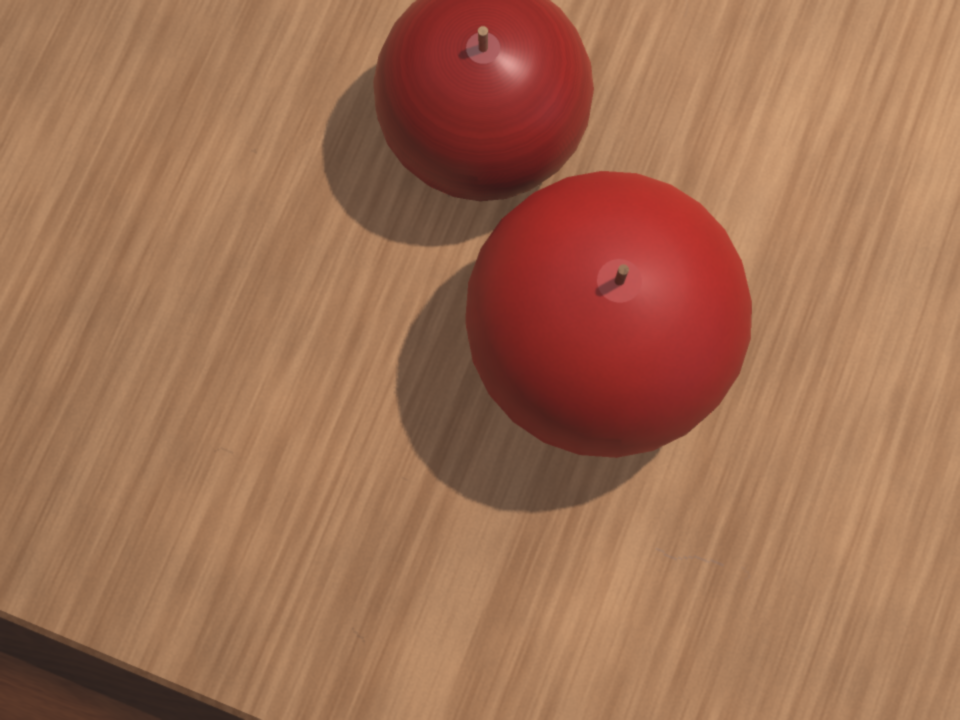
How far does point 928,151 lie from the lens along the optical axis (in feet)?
1.349

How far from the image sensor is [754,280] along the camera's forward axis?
40.3cm

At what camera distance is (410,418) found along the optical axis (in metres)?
0.396

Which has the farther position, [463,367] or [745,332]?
[463,367]

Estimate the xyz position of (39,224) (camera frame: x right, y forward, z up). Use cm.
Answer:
(-13.1, 40.8, 4.0)

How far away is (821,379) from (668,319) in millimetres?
86

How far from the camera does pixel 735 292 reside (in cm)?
34.4

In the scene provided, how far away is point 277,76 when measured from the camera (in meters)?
0.417

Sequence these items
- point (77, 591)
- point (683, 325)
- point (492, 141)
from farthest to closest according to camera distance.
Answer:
point (77, 591) → point (492, 141) → point (683, 325)

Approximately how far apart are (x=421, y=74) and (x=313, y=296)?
7.8 centimetres

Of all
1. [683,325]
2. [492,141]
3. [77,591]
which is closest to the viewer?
[683,325]

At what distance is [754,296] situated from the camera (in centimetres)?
40.2

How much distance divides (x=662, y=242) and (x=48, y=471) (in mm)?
188

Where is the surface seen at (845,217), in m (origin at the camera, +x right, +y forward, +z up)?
(0.108, 0.407, 0.042)

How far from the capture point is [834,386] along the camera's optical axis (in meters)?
0.397

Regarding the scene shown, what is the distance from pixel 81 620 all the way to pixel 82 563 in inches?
0.62

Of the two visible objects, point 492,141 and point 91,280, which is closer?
point 492,141

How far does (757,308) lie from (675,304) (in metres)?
0.077

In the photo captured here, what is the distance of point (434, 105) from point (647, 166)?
0.264ft

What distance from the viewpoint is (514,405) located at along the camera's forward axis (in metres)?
0.351

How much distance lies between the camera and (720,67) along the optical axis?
0.417 meters

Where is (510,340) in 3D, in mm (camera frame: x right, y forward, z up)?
(8, 340, 5)
